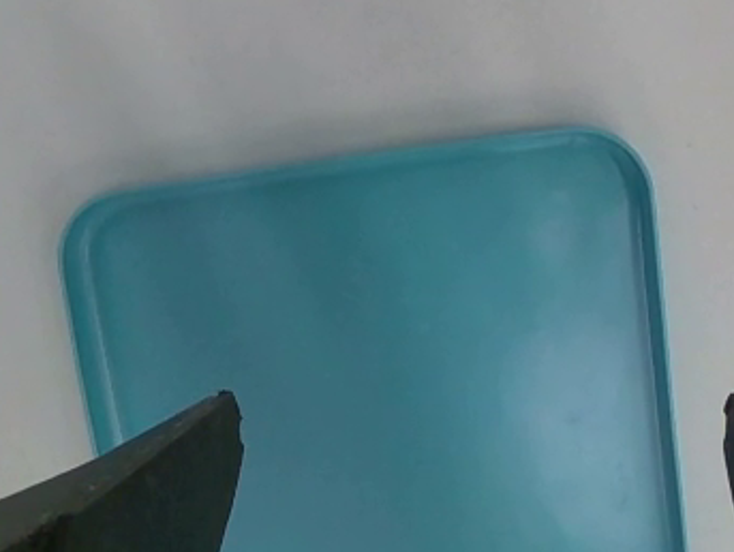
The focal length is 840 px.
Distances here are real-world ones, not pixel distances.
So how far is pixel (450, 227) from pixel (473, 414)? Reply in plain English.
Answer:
Roughly 0.062 m in a straight line.
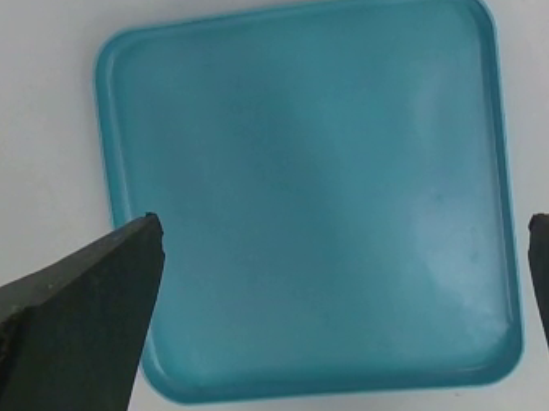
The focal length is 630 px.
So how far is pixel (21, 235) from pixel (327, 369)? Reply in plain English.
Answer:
Roughly 0.169 m in a straight line.
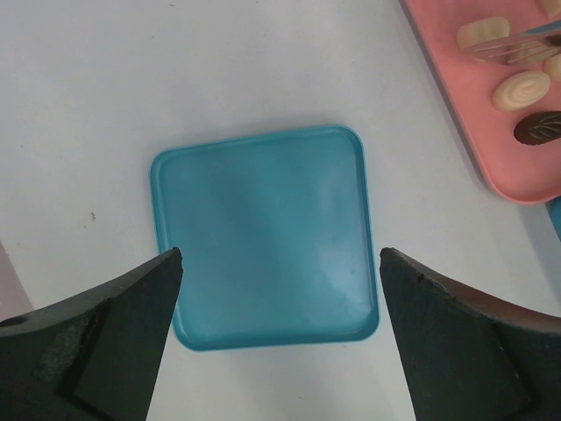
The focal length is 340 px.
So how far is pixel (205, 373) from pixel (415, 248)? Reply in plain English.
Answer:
Roughly 0.232 m in a straight line.
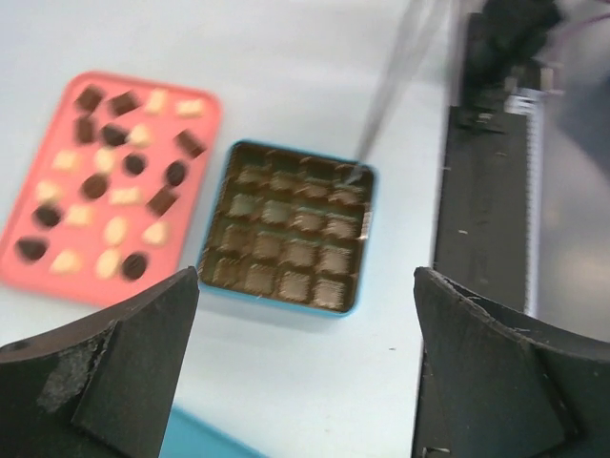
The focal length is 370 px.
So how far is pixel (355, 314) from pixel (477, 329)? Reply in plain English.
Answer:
Roughly 0.365 m in a straight line.
